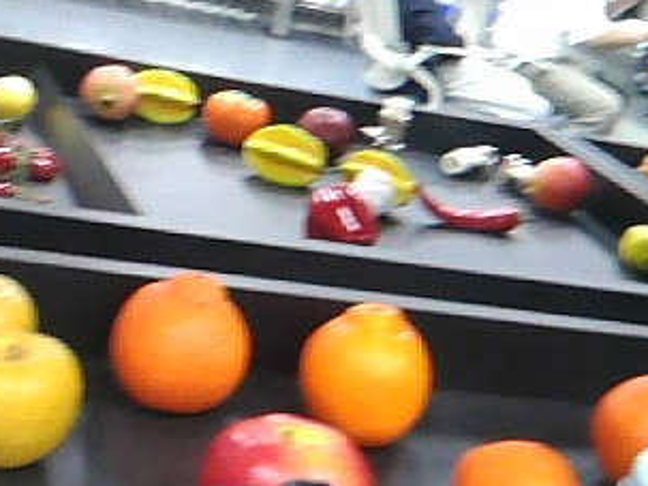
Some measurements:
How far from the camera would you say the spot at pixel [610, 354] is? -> 89.5 cm
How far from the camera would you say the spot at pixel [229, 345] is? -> 71.1 cm
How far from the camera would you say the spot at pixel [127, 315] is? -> 72.1 cm
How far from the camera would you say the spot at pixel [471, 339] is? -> 85.8 cm
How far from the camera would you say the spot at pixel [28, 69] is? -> 146.8 cm
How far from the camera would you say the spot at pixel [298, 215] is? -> 123.2 cm
